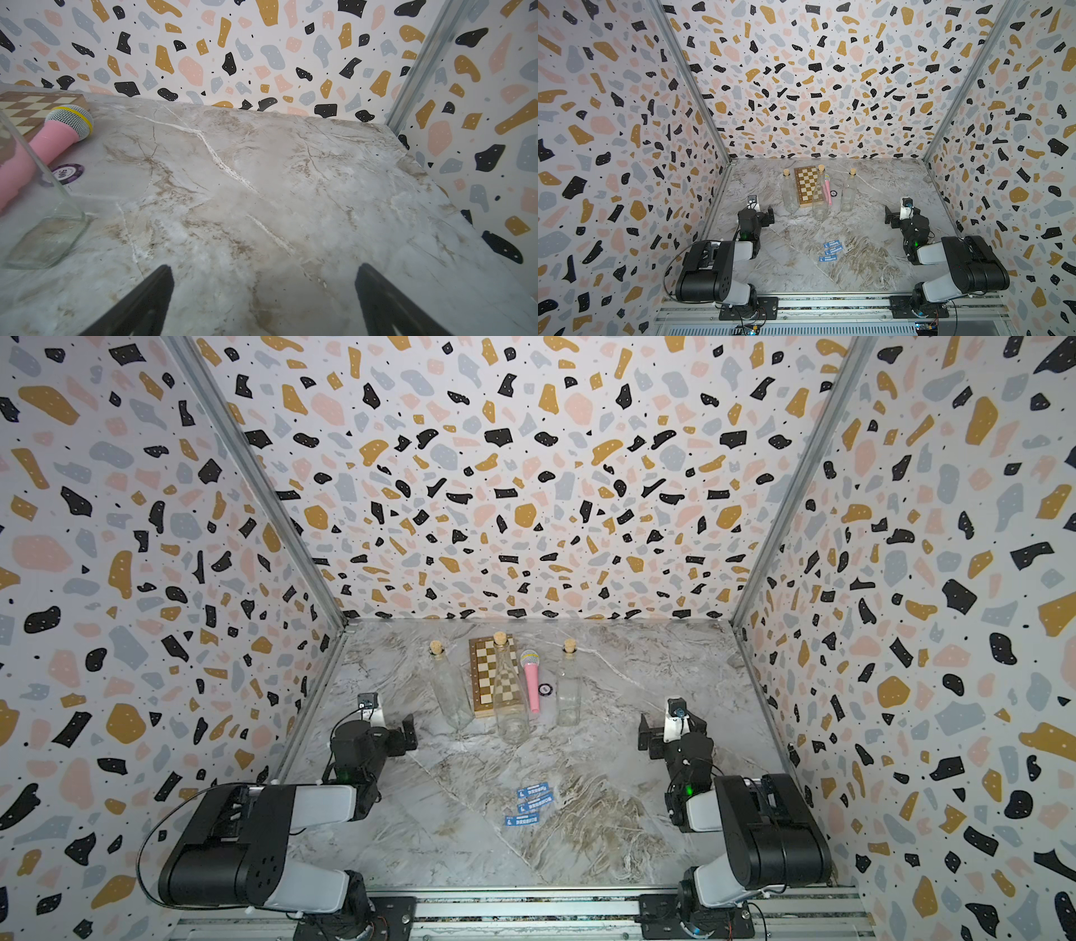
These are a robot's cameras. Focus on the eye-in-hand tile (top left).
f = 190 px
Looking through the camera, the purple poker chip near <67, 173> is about 25.0 cm away.
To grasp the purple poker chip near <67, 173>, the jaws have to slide left.
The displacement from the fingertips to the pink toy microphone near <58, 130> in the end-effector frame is 29.2 cm left, 1.3 cm up and 19.1 cm forward.
